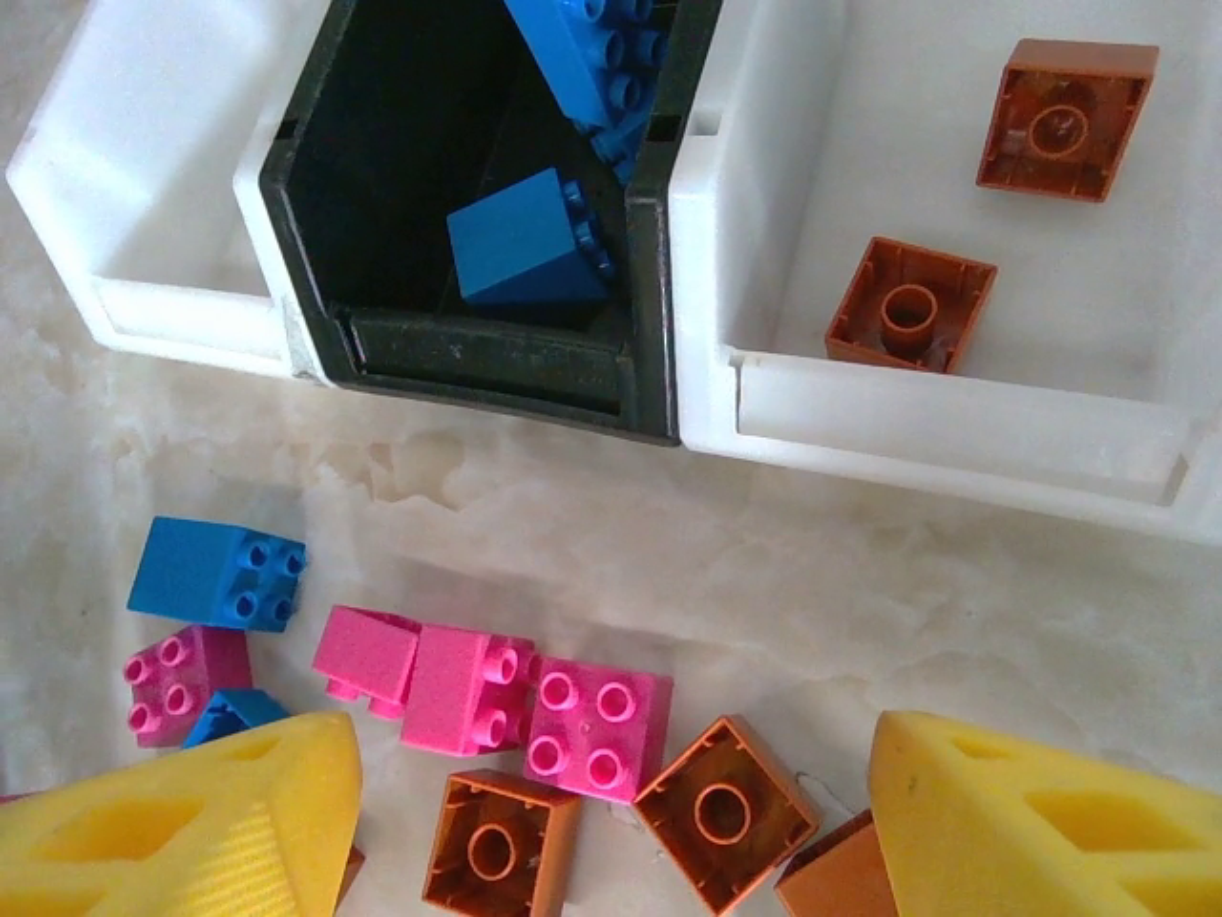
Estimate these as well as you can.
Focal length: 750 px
**Question:** Shove the pink lego seen at x=468, y=711 toward the blue brick seen at x=214, y=574: does it go right or left in this picture?
**Answer:** Left.

**Question:** If the arm must approach the blue brick seen at x=214, y=574 from the side without crossing over the pink lego seen at x=468, y=711 in the image, should it come from the right or left?
**Answer:** Left.

